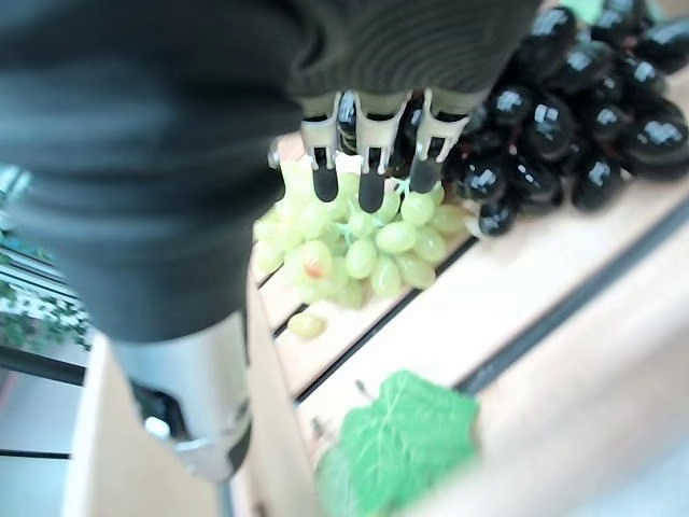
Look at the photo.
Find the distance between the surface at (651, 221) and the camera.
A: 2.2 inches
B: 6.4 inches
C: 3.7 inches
B: 6.4 inches
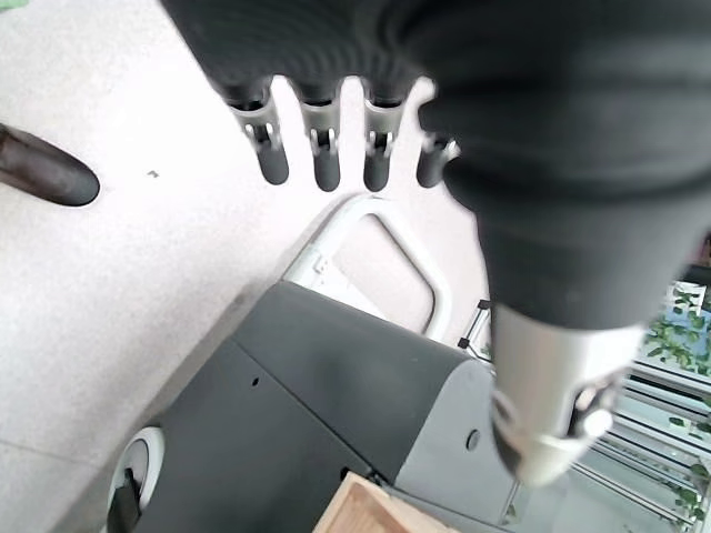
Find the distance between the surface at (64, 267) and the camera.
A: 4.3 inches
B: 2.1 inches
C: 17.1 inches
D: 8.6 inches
C: 17.1 inches
